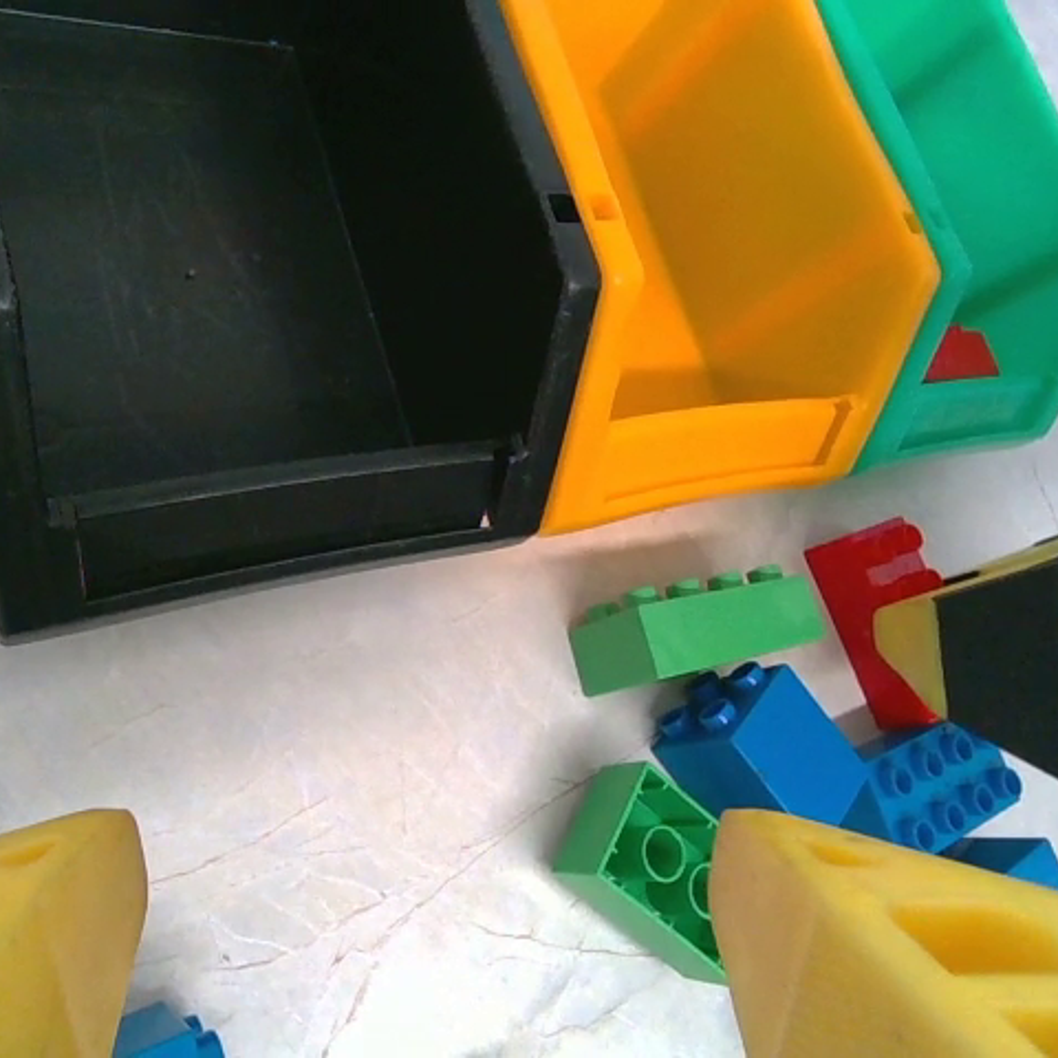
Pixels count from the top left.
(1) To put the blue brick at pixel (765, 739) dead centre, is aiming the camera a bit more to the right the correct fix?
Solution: Yes.
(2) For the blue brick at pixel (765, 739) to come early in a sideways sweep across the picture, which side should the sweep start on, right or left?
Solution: Right.
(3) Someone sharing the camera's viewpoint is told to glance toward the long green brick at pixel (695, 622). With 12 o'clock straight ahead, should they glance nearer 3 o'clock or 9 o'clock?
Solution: 3 o'clock.
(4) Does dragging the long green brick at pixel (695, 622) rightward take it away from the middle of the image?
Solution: Yes.
